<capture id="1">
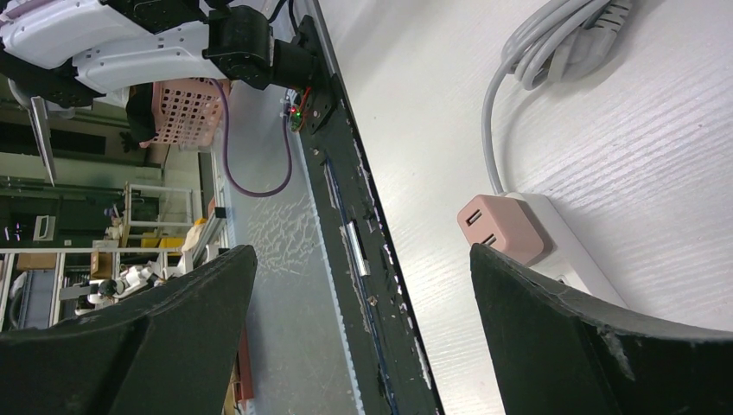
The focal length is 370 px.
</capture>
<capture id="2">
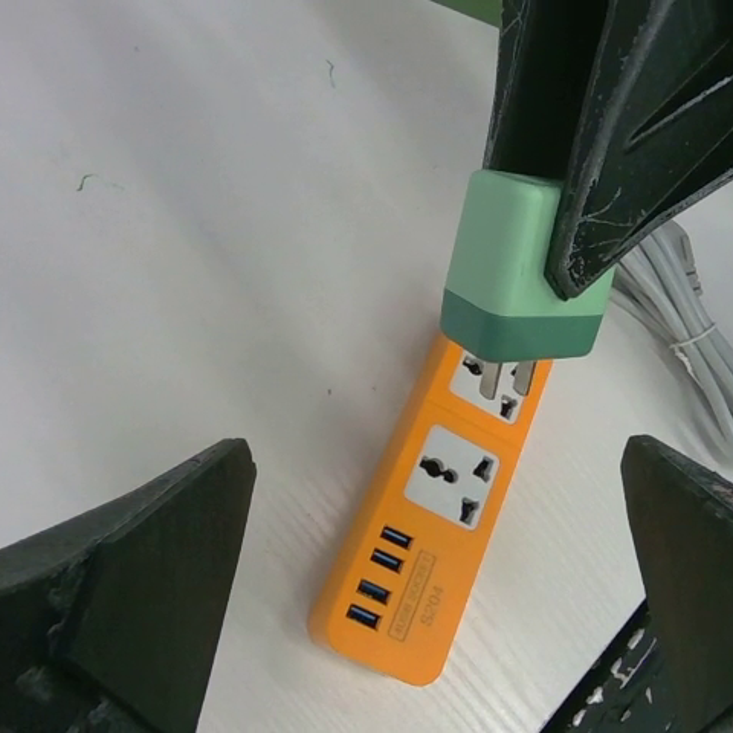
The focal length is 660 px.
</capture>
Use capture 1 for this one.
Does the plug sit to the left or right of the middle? right
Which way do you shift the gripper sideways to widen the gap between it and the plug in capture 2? left
